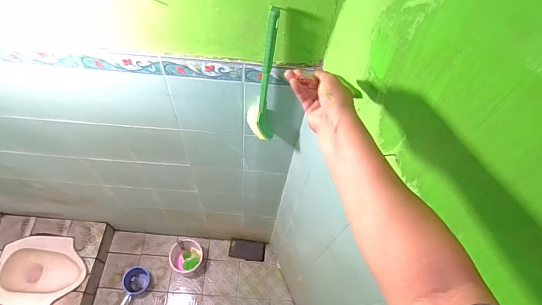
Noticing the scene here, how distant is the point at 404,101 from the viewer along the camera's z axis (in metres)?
0.588

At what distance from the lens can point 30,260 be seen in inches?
79.01

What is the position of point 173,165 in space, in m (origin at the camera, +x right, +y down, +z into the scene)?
(-0.390, 0.052, 1.352)

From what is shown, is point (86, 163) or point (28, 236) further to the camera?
point (28, 236)

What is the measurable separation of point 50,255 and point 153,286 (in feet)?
2.111

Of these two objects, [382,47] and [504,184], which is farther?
[382,47]

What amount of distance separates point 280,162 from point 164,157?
17.96 inches

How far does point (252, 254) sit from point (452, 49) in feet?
6.376

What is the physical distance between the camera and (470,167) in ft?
1.620

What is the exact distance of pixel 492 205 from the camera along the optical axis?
1.581 ft

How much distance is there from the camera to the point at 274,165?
4.185 feet

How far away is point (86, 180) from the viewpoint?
1.563m

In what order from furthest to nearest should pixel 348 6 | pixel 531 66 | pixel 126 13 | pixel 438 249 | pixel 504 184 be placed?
pixel 126 13 > pixel 348 6 > pixel 504 184 > pixel 531 66 > pixel 438 249

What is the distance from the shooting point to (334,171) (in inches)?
17.50

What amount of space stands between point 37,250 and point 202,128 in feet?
5.322

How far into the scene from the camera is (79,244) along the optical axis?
2022 mm

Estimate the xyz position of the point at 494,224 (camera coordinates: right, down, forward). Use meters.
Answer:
(0.318, 0.101, 0.489)

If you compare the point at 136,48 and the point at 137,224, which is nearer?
the point at 136,48

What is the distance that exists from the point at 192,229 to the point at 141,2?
1512mm

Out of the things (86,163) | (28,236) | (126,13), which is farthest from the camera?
(28,236)

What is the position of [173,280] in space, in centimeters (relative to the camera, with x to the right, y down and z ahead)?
(-60.9, 79.9, 213.0)

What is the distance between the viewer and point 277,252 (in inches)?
83.14

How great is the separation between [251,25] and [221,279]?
71.15 inches
